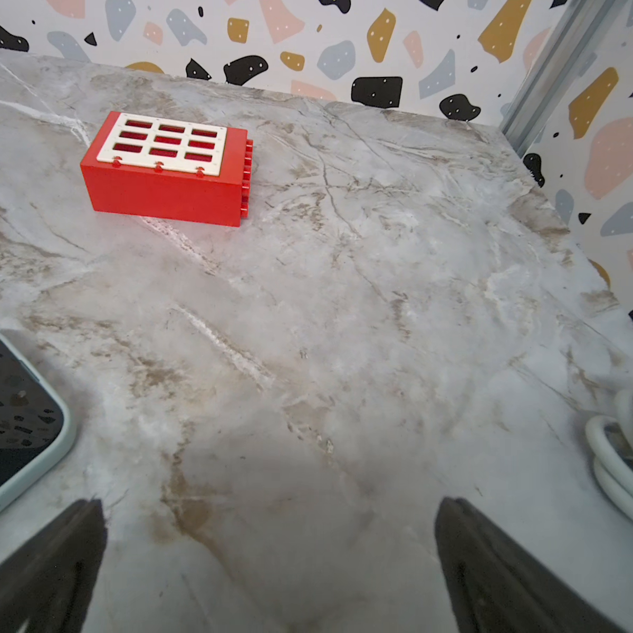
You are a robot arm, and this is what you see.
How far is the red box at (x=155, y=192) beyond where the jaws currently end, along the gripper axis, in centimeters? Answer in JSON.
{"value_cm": 16.8}
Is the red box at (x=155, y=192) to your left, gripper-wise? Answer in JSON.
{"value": true}
